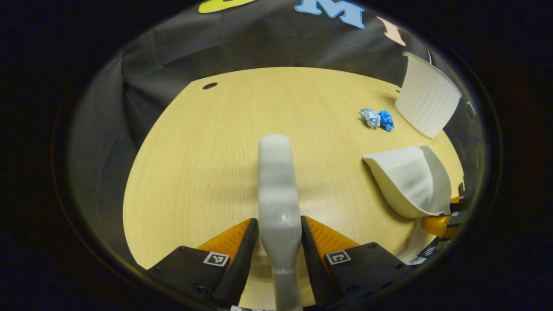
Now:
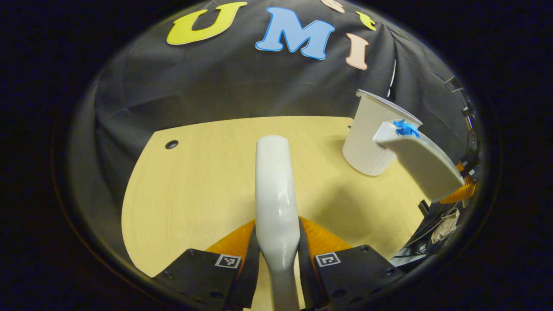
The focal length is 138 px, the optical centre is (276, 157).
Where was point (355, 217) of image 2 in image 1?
hidden
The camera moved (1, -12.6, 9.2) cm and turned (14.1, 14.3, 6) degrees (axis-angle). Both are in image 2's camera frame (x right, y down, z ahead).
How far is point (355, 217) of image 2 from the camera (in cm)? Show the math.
Match in image 1: hidden, so can't triangulate
Depth by eye: about 27.6 cm
